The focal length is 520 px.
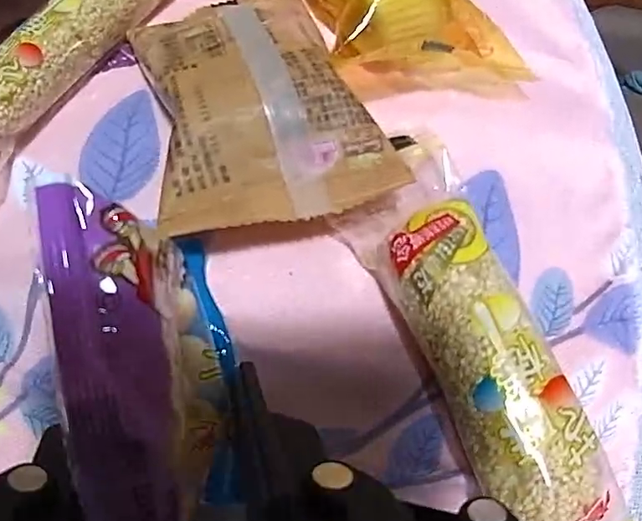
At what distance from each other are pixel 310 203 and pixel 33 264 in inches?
3.19

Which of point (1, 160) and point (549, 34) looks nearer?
point (1, 160)

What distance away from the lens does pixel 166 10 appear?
17.3 cm

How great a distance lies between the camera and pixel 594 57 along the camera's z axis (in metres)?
0.188

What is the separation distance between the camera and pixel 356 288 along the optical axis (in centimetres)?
14.1

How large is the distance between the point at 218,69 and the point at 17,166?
0.074m

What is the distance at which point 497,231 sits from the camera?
0.152 metres

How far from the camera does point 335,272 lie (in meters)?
0.142

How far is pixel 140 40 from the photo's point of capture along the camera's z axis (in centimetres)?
15.5

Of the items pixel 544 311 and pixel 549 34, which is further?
pixel 549 34

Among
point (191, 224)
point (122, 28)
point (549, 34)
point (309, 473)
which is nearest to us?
point (309, 473)

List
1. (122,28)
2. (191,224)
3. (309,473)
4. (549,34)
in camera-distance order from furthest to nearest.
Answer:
1. (549,34)
2. (122,28)
3. (191,224)
4. (309,473)

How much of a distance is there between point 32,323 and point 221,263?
5.6 cm

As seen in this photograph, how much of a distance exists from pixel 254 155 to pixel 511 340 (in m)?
0.077

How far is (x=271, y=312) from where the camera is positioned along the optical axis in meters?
0.135

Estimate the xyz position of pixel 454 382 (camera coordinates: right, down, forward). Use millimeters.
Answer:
(32, 28, 117)

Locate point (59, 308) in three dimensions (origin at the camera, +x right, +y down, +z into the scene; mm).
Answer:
(-38, 7, 68)

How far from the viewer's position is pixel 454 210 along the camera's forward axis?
0.432ft

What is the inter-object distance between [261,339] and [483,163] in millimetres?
90

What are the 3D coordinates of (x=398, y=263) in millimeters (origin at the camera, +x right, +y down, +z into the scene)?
(19, 1, 127)

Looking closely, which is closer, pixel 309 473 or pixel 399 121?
pixel 309 473

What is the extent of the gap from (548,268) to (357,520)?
0.109 m

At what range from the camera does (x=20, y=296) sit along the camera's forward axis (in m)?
0.127
